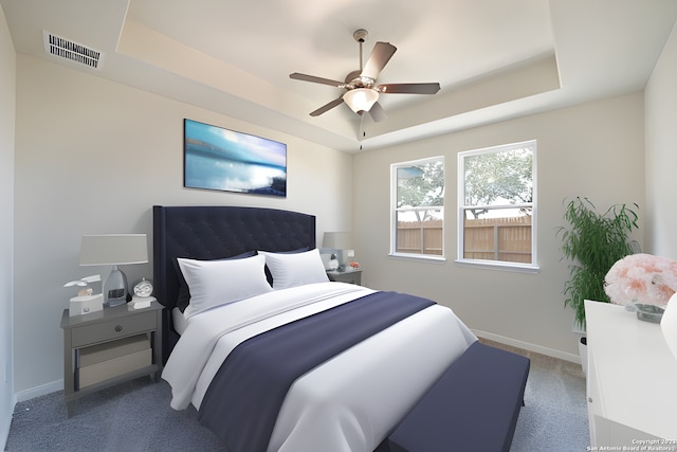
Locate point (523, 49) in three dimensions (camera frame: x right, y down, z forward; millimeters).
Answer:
(1604, -1535, 2426)

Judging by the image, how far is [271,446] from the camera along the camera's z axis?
1.27m

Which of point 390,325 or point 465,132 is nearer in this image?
point 390,325

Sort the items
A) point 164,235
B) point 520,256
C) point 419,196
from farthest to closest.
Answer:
1. point 419,196
2. point 520,256
3. point 164,235

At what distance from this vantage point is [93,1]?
1.62 m

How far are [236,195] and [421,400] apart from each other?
9.11 ft

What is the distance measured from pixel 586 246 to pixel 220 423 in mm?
3147

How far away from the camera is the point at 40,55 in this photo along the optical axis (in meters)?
2.11

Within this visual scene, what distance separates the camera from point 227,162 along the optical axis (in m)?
3.17

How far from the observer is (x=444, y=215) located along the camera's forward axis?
3.76 metres

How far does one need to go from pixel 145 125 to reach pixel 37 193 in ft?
3.24

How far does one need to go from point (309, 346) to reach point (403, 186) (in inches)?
127

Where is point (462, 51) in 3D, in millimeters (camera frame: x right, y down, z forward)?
(1105, -1551, 2480)

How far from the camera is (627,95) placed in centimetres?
258

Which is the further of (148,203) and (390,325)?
(148,203)

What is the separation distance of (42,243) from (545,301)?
4.66 metres

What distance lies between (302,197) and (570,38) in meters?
3.09

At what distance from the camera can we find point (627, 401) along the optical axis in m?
0.78

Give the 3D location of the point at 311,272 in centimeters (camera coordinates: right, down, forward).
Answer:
(-30, 52, 315)

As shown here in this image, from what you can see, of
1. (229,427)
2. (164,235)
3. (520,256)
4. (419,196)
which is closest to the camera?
(229,427)

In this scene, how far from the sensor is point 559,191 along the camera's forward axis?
9.59ft

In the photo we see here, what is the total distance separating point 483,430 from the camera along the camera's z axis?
1254 millimetres
